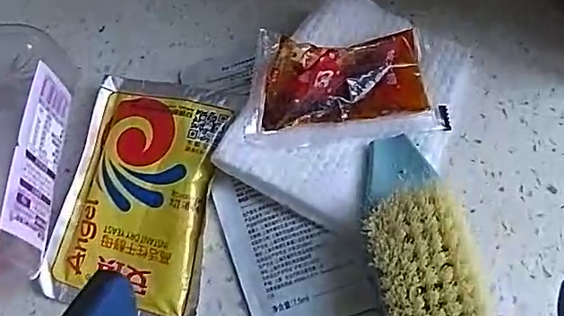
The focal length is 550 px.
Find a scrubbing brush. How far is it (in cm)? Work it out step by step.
Location: (437, 308)
Edge pixels: (381, 301), (482, 274)
Size in pixels = √((482 − 381)² + (301 − 274)²) = 105 px
Actual size ≈ 3.3 cm
Depth = focal length × actual size / size in pixels = 550 × 3.3 / 105 = 17.3 cm
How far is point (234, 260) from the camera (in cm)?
19.5
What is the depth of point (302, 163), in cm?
20.5
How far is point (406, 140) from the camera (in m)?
0.20
